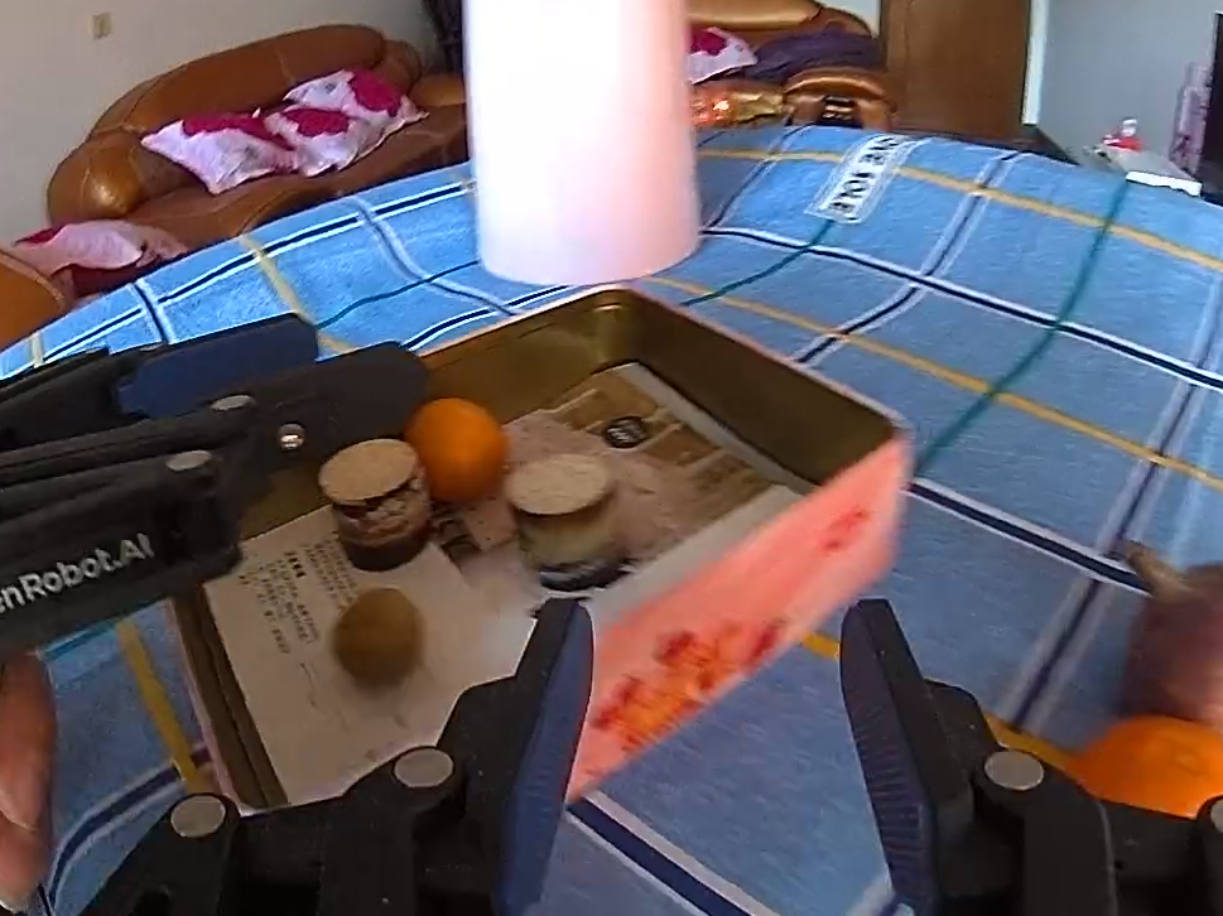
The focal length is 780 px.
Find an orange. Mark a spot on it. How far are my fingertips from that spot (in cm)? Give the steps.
Where the fingertips would meet: at (716, 633), depth: about 12.9 cm
Orange: at (460, 442), depth: about 24.7 cm
Forward = object depth - fingertip depth = 24.7 - 12.9 = 11.8 cm
Right of the fingertips: about -8.4 cm
Down from the fingertips: about -2.9 cm
Total distance = sqrt(forward^2 + right^2 + down^2) = sqrt(11.8^2 + (-8.4)^2 + (-2.9)^2) = 14.8 cm
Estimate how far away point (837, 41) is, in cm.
328.5
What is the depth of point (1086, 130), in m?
3.163
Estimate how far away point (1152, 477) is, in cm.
26.5
